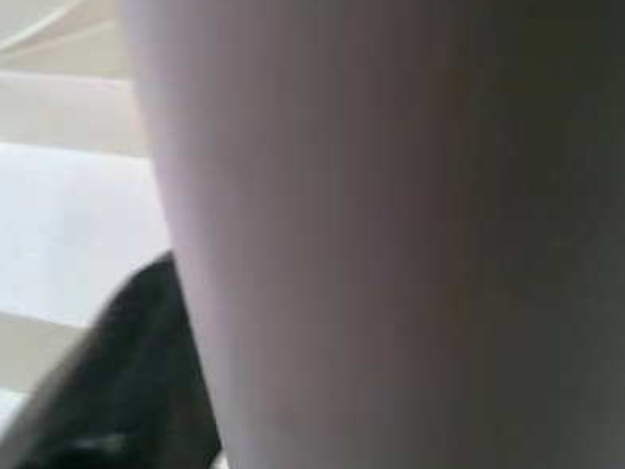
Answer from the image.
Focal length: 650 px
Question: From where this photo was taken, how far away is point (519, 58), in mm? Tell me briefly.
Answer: I'd estimate 42 millimetres.

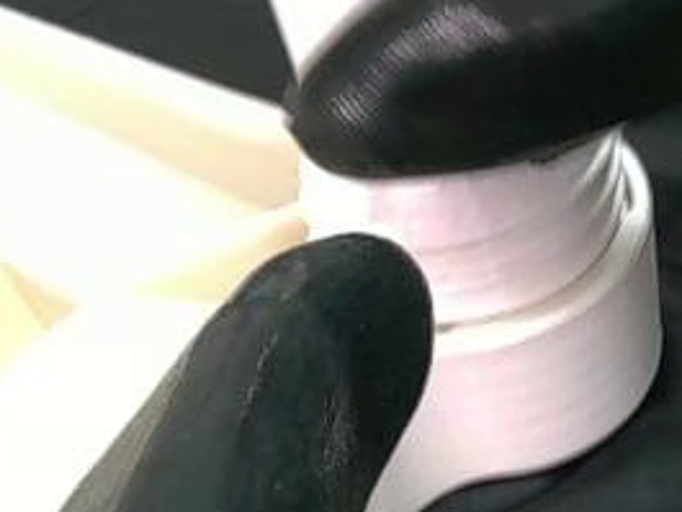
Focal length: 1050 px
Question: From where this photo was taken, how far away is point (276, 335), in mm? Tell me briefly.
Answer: I'd estimate 82 millimetres.

